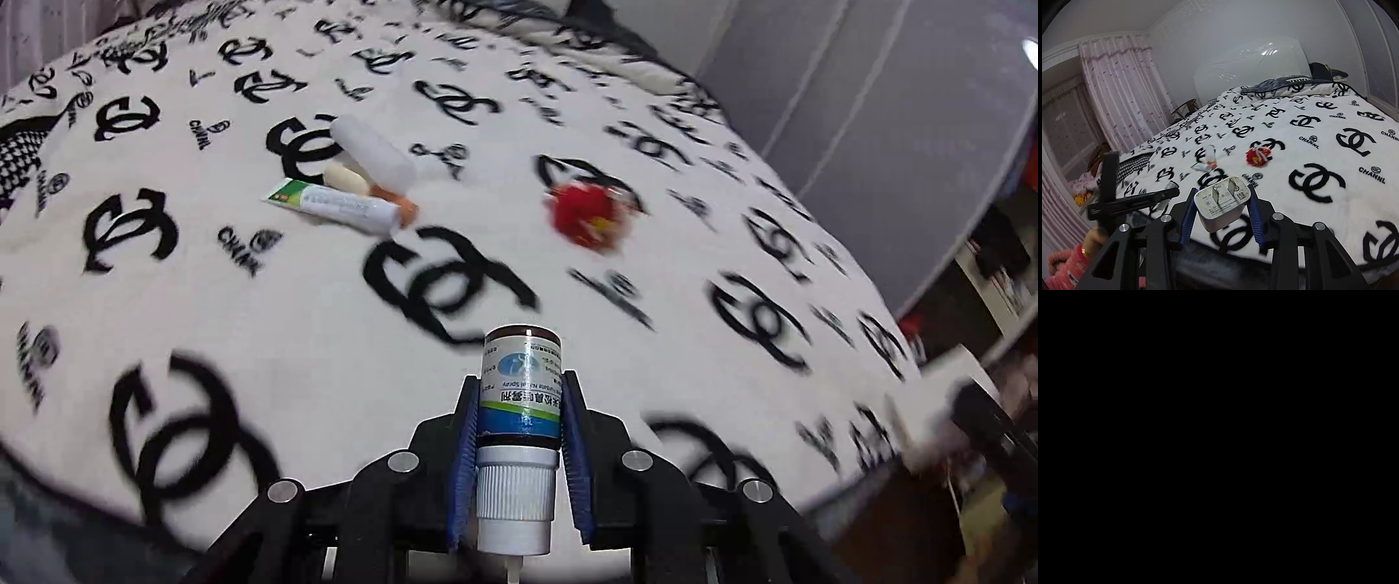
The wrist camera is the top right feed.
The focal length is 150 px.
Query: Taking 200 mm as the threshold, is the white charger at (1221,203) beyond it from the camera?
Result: no
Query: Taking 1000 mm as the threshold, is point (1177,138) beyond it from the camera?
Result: no
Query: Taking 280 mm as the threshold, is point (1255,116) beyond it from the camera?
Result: yes
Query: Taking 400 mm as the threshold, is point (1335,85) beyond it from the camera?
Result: yes
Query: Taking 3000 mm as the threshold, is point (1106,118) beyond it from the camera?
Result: no
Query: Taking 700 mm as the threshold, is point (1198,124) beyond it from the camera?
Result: yes
